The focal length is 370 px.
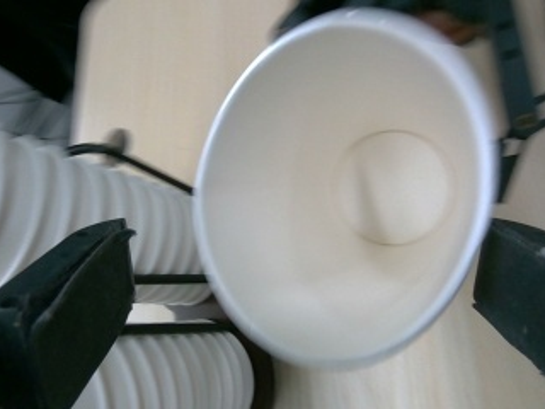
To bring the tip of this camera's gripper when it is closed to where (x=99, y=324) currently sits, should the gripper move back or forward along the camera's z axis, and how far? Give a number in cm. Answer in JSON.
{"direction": "back", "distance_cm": 4.0}

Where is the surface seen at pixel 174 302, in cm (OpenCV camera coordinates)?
(-7.3, 7.3, 27.4)

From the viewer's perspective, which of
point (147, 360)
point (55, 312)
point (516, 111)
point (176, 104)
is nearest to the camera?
point (55, 312)

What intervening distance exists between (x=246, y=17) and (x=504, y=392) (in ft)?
1.212

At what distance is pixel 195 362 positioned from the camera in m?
0.218

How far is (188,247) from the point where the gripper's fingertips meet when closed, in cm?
15.2

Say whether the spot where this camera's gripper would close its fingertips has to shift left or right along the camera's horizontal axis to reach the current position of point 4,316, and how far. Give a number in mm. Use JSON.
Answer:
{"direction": "left", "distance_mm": 50}

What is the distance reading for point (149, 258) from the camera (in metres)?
0.223

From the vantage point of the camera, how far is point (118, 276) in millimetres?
81

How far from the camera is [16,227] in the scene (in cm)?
16.4

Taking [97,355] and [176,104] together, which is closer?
[97,355]

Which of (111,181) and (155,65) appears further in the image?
(155,65)

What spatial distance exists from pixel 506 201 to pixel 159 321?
0.287 metres

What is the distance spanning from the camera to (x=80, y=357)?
0.224 ft

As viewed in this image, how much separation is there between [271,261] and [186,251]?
0.144m

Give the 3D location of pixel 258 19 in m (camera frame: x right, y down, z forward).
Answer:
(-0.014, -0.181, 0.362)

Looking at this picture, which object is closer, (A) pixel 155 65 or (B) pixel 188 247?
(B) pixel 188 247

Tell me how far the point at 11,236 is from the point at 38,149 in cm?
4.5

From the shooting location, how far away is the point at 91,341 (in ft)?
0.234

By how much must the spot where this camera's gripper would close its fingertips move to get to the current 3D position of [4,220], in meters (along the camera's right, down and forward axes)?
(-0.126, -0.001, 0.046)

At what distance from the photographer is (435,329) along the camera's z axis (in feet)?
0.721

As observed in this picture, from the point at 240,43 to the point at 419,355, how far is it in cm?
31.3

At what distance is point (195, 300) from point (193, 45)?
0.911 ft

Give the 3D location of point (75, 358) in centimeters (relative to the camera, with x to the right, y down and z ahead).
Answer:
(-3.6, 2.8, 6.7)

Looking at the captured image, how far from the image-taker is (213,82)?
37.3 centimetres

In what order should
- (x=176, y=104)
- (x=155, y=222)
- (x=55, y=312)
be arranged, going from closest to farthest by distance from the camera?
(x=55, y=312) → (x=155, y=222) → (x=176, y=104)

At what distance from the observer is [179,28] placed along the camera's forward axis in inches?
16.79
